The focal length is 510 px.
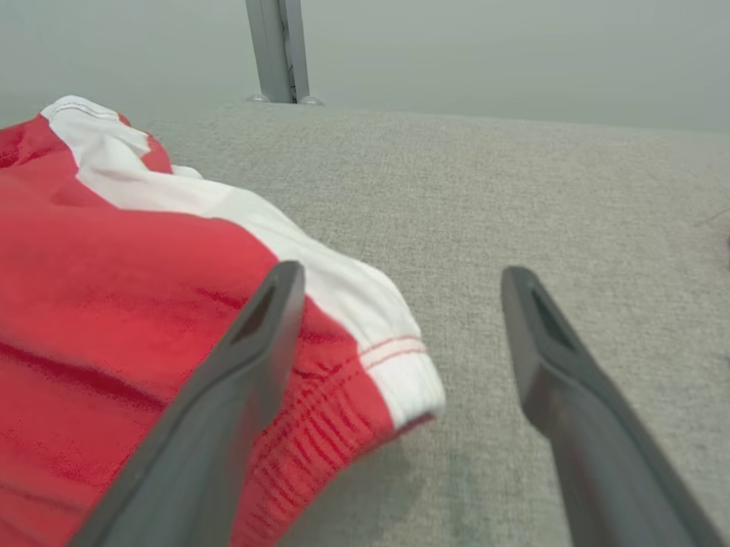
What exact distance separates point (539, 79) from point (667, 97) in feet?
0.481

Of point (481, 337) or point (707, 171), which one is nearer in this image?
point (481, 337)

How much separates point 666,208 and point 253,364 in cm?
23.4

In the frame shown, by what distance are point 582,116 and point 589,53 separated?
0.073m

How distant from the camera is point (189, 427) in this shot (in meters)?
0.072

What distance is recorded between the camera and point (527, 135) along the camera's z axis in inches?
12.41

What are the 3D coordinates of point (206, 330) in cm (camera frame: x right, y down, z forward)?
(-3.6, 1.3, 11.9)

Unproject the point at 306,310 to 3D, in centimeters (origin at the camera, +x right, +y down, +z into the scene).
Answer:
(-1.3, 0.8, 11.3)

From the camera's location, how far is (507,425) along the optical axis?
0.153 m

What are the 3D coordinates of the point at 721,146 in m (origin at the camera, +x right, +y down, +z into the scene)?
(0.230, -0.082, 0.301)

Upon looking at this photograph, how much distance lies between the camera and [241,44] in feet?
1.978

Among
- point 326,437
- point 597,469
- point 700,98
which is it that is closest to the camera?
point 597,469

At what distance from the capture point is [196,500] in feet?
0.216

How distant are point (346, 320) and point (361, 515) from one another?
6.0cm

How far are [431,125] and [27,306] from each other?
0.264m

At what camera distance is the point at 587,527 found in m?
0.065

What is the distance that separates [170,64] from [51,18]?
14.8cm

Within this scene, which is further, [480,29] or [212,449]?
[480,29]

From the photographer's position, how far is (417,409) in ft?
0.350

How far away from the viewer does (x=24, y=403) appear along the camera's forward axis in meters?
0.119

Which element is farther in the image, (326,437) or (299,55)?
(299,55)

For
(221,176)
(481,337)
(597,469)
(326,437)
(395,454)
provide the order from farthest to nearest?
1. (221,176)
2. (481,337)
3. (395,454)
4. (326,437)
5. (597,469)

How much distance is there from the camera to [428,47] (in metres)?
0.564
